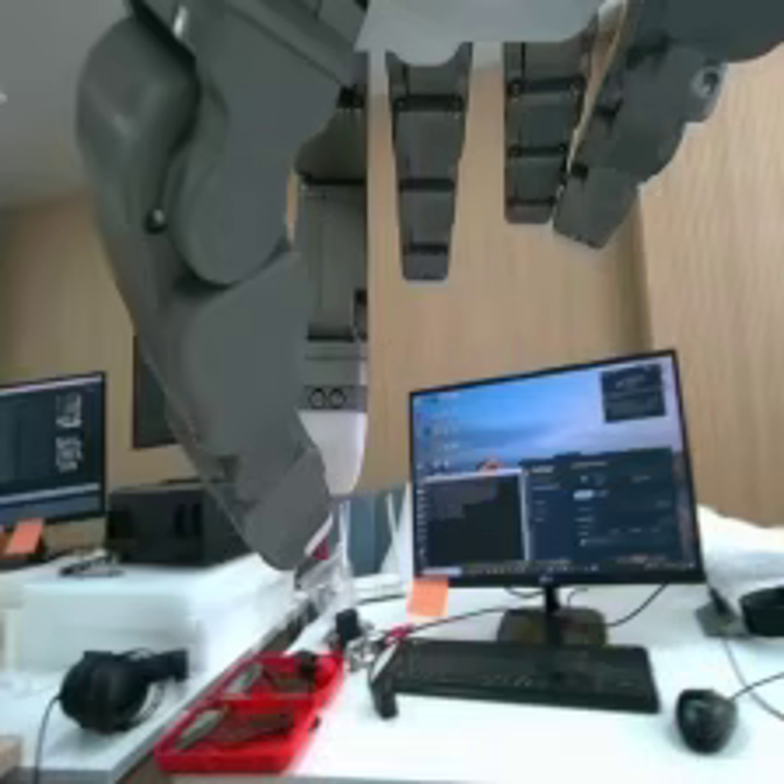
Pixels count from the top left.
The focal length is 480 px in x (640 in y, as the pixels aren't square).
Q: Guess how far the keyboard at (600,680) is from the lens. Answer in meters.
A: 0.736 meters
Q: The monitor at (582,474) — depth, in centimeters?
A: 93.5 centimeters
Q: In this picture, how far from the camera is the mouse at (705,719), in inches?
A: 23.5 inches
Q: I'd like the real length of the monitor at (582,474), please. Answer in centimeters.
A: 52.6 centimeters
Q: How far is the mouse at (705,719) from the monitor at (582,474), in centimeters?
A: 38.8 centimeters
